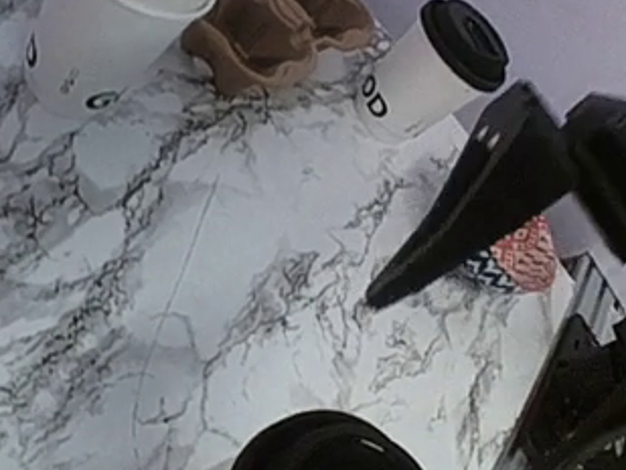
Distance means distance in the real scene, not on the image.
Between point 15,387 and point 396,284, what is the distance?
197 mm

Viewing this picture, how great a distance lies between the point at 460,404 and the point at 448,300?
0.086m

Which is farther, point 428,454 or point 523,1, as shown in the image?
point 523,1

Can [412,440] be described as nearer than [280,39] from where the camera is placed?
Yes

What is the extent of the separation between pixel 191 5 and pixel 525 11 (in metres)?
0.476

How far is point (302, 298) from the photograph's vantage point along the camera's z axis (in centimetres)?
44.4

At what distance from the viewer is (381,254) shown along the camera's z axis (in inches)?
20.28

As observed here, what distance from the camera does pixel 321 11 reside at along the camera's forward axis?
1.918ft

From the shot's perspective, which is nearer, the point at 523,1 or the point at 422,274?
the point at 422,274

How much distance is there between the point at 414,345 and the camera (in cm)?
49.3

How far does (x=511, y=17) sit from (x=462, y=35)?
22.5 cm

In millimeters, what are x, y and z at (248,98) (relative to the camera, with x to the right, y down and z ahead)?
(-48, -102, 501)

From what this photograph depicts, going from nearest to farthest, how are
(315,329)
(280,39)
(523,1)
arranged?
(315,329) < (280,39) < (523,1)

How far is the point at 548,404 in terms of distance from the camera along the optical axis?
563mm

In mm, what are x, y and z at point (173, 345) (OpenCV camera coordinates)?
(-75, 61, 366)

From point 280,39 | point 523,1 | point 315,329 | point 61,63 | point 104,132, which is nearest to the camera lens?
point 61,63

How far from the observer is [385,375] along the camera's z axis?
1.512 ft

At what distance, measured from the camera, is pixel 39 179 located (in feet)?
1.173

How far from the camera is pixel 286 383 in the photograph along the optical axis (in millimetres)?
405

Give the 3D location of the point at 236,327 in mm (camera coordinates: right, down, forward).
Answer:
(-45, 54, 399)

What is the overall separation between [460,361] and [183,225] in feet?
0.808

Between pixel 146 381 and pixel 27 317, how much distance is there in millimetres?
71

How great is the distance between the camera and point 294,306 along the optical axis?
43.6 centimetres
